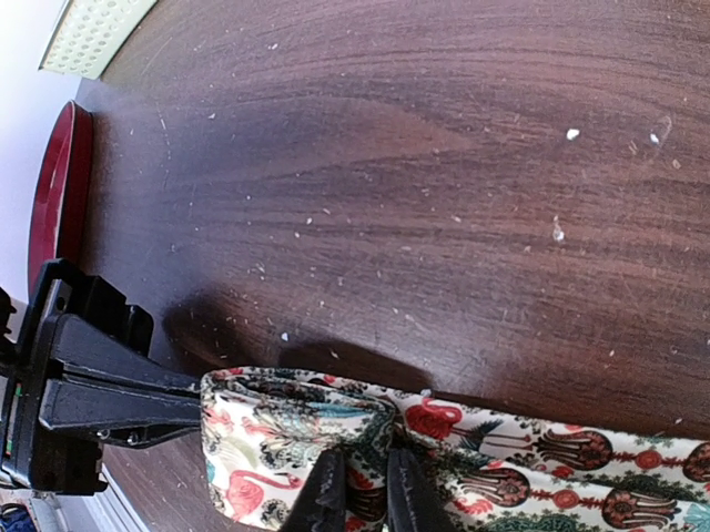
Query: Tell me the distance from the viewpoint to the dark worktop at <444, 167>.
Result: About 10.0 centimeters
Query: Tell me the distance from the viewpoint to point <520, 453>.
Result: About 7.6 centimeters
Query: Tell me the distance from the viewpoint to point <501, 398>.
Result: About 8.6 centimeters
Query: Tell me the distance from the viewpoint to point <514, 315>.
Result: About 8.7 centimeters
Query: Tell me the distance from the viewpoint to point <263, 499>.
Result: About 9.1 centimeters
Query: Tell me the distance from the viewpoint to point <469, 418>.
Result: About 8.5 centimeters
